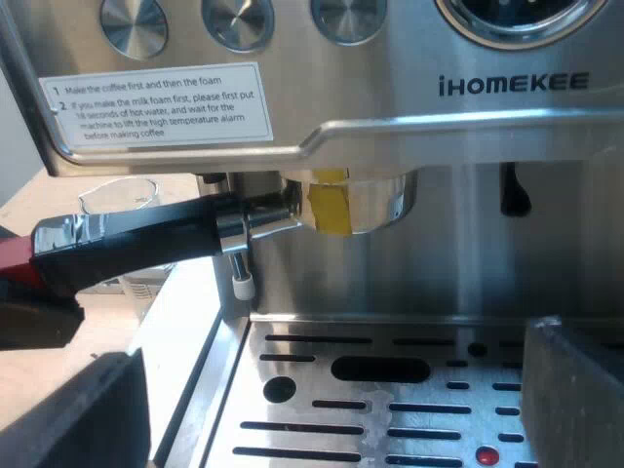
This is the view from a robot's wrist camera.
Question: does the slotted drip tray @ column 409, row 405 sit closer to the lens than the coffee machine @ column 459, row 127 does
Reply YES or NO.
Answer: NO

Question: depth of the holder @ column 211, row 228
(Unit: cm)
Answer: approximately 25.6 centimetres

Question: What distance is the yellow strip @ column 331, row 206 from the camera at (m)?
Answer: approximately 0.245 metres

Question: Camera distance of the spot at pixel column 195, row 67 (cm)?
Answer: approximately 17.6 centimetres

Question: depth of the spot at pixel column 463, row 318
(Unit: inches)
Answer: approximately 14.2 inches

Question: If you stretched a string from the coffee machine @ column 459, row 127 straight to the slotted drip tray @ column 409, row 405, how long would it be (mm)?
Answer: approximately 186 millimetres

